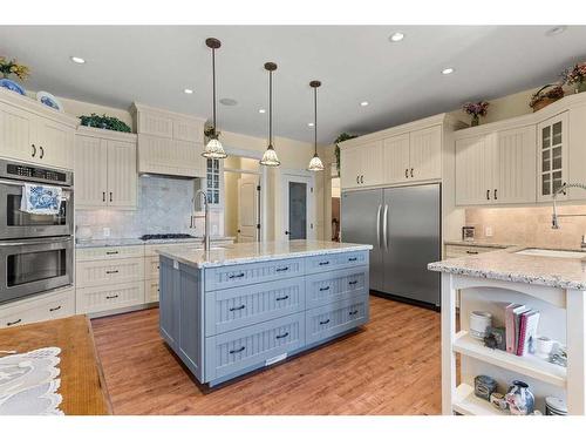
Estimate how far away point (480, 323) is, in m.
1.604
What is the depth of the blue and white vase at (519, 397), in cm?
140.9
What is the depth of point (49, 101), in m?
2.932
